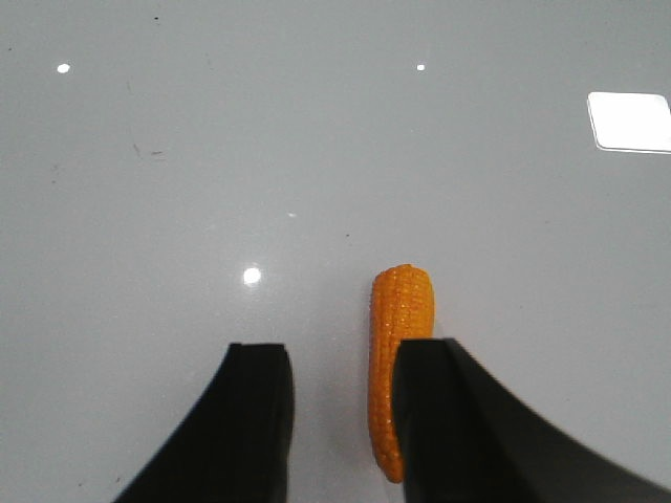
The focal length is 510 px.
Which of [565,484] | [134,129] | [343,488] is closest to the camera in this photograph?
[565,484]

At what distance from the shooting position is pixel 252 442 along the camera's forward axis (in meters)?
0.082

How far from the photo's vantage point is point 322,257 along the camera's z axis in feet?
1.345

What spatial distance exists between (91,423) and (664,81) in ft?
1.915

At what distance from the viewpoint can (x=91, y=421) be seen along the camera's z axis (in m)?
0.343

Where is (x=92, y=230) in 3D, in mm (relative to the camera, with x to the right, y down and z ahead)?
(-199, -8, 432)

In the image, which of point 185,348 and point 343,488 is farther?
point 185,348

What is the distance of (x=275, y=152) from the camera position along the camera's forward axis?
18.77 inches

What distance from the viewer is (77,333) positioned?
378 mm

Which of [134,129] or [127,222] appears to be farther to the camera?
[134,129]

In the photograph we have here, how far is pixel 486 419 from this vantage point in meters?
0.085

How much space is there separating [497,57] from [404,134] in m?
0.152

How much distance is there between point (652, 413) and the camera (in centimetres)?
33.3

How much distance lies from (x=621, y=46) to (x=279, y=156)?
0.379 metres

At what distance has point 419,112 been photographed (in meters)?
0.499

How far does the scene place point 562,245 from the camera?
1.335 ft

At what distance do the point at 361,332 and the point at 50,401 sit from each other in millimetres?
215

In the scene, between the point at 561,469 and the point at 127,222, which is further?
the point at 127,222

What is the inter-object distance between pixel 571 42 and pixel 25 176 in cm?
55.8

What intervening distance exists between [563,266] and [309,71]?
12.39 inches

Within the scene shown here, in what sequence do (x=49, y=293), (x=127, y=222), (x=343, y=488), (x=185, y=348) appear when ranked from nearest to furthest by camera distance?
(x=343, y=488)
(x=185, y=348)
(x=49, y=293)
(x=127, y=222)

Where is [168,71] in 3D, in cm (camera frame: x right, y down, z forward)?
(-17.3, -17.7, 54.9)

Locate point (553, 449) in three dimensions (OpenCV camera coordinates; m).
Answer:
(0.033, 0.031, 0.078)
